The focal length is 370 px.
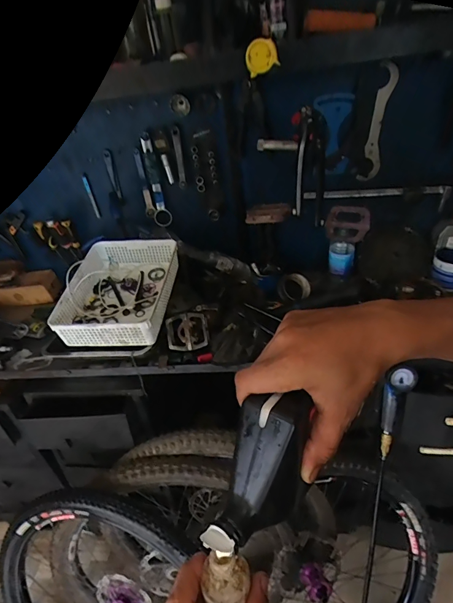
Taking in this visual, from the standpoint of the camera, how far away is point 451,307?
32.1cm

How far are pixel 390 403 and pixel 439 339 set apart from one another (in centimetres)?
58.3

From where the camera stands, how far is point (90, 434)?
1.00 metres

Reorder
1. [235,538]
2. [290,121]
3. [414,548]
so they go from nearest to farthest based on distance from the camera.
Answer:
[235,538], [290,121], [414,548]

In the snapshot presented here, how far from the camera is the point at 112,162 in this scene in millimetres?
1054

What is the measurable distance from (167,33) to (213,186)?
0.38 metres

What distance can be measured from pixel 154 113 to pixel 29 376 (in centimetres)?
76.3

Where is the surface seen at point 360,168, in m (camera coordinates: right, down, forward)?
(0.376, -0.376, 1.031)

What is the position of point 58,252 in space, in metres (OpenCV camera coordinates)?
(-0.550, -0.159, 1.195)

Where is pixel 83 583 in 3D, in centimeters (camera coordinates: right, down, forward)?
(-40.7, 80.2, 103.8)

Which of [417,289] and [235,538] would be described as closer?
[235,538]

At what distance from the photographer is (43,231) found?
43.88 inches

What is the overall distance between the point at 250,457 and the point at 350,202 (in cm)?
96.3

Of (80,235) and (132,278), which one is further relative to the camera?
(80,235)

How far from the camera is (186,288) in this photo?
998mm

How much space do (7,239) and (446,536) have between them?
1642mm

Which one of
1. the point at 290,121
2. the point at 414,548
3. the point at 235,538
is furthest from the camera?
the point at 414,548

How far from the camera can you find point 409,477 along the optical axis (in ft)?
3.45

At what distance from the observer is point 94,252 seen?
1065 millimetres

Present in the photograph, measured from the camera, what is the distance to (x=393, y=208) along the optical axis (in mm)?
1078

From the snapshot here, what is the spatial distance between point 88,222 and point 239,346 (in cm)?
66.0

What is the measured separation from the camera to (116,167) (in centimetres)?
106.1

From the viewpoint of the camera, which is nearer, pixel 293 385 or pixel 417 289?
pixel 293 385
